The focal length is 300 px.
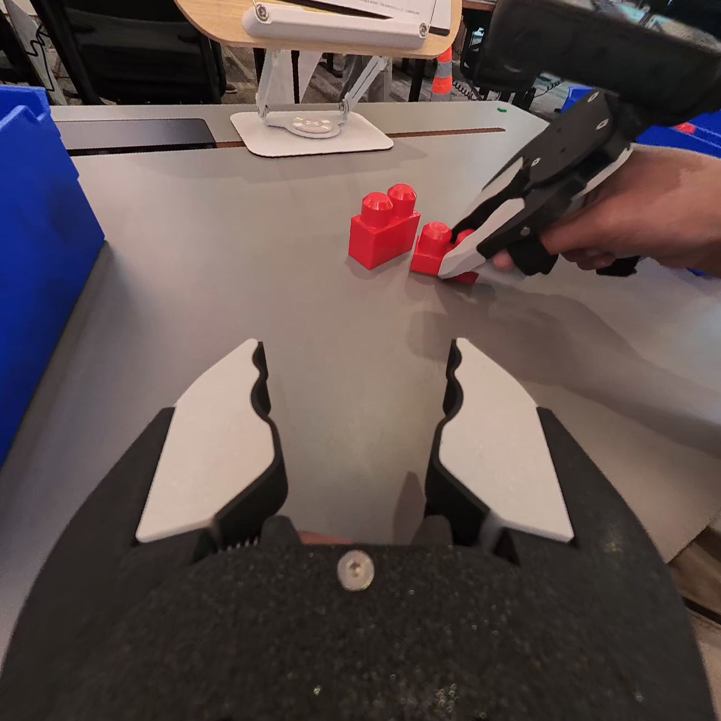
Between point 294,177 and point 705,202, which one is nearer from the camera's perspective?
point 705,202

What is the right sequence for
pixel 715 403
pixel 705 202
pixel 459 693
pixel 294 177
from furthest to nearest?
1. pixel 294 177
2. pixel 715 403
3. pixel 705 202
4. pixel 459 693

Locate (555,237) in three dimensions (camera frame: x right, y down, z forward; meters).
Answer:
(0.133, -0.084, 0.207)

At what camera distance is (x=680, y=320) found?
294 mm

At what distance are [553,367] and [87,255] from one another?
0.382 meters

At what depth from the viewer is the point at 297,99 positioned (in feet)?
5.396

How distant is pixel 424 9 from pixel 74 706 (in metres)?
0.581

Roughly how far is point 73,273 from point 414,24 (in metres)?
0.441

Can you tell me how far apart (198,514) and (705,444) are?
12.38 inches

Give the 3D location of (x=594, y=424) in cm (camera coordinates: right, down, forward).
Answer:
(16.4, 4.5, 21.2)

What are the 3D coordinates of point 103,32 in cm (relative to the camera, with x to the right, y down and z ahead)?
(-91.6, -116.7, 107.6)

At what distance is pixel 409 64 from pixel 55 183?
5.259 meters

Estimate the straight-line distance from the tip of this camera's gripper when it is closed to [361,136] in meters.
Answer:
0.488

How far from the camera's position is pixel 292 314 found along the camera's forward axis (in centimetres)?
24.6

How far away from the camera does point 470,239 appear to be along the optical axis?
0.804ft

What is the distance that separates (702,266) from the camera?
0.638 ft

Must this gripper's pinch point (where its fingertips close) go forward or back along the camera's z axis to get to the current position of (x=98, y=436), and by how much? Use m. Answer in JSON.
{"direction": "forward", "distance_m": 0.030}

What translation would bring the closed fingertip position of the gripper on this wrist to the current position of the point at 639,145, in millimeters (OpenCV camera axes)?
(172, -122, 42)

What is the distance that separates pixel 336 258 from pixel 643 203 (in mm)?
224

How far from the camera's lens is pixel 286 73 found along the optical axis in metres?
1.808

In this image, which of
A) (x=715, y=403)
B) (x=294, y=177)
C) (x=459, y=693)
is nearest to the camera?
(x=459, y=693)

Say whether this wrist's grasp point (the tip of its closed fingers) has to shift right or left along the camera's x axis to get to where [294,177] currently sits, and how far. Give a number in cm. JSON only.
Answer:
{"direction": "left", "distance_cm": 8.2}

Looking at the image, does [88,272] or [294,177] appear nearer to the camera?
[88,272]

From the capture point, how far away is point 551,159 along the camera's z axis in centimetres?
19.6

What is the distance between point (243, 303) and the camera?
0.247 metres

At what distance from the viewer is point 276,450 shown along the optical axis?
2.92 inches

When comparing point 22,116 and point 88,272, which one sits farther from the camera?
point 88,272
